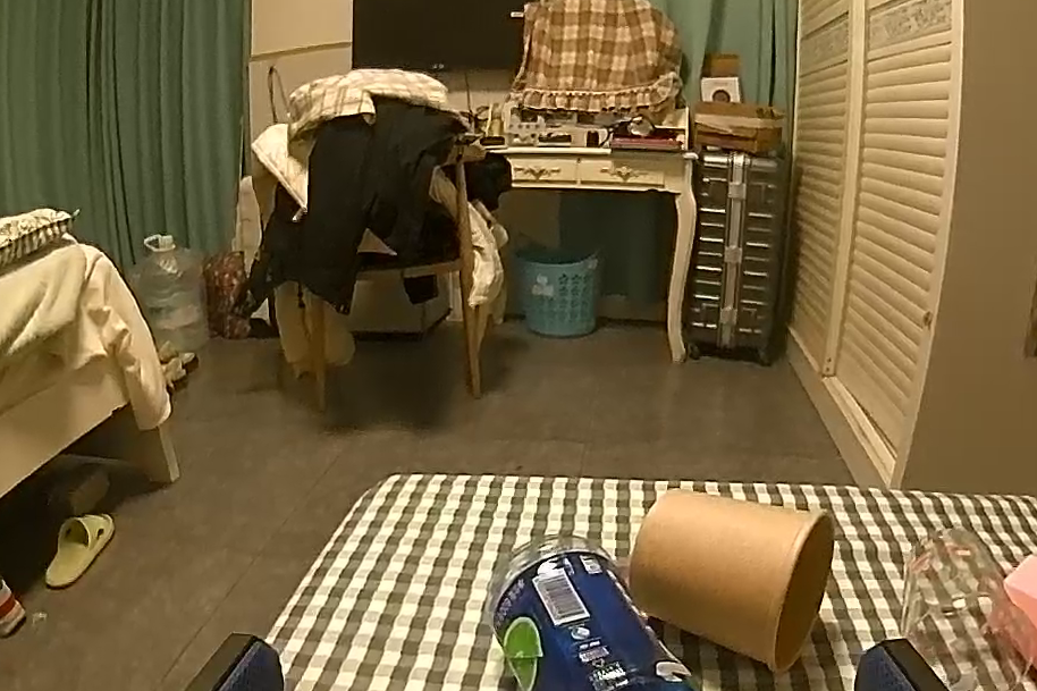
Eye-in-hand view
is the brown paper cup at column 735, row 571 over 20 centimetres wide no
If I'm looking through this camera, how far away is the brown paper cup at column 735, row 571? around 12.8 inches
